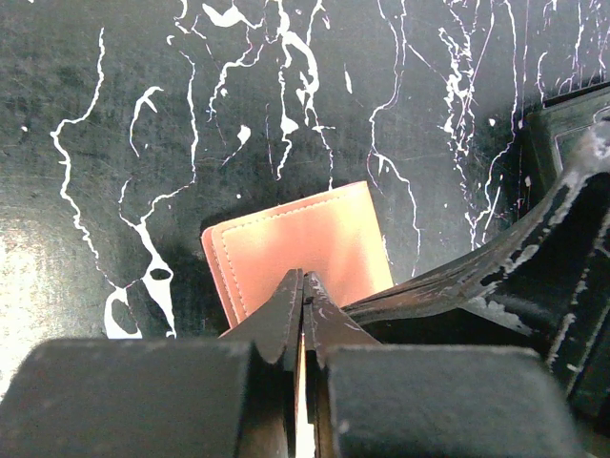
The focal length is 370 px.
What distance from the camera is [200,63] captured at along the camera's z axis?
0.482 feet

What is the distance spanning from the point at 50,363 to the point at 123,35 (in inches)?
5.48

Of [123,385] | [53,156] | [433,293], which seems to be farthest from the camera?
[53,156]

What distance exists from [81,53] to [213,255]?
8.5cm

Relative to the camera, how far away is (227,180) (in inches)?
6.02

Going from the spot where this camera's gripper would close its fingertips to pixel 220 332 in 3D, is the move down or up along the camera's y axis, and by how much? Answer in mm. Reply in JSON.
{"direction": "down", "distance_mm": 22}

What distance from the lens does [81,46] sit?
0.424ft

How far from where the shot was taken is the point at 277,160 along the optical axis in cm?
16.2

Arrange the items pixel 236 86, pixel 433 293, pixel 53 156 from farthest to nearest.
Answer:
pixel 236 86
pixel 53 156
pixel 433 293

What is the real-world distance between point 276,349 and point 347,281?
0.094 meters

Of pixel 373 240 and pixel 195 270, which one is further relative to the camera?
pixel 373 240

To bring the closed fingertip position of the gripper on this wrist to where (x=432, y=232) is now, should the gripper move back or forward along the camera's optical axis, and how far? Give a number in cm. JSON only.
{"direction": "forward", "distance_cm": 5.3}

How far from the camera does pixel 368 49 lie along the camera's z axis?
0.182m

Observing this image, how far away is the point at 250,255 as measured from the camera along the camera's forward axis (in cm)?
14.6

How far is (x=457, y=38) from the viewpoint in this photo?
20.8 cm

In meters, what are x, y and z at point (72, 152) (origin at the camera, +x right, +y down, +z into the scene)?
(-0.082, -0.028, 0.129)

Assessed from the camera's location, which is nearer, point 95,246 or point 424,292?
point 424,292

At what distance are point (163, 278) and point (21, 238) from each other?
0.047m

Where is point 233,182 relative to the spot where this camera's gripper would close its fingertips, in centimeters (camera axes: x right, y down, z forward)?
(-2.8, -4.0, 0.5)

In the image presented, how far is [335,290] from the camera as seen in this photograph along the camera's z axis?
0.530 feet

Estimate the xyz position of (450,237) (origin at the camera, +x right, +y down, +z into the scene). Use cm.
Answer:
(8.1, 0.3, 20.9)

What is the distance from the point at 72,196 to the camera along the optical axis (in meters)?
0.129

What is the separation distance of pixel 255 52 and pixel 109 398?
15.6 centimetres

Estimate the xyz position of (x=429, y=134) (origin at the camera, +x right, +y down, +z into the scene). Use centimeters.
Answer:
(6.7, -5.3, 20.0)

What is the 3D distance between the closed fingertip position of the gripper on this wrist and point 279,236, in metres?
0.020

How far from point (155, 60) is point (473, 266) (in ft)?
0.436

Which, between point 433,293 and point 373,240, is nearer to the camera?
point 433,293
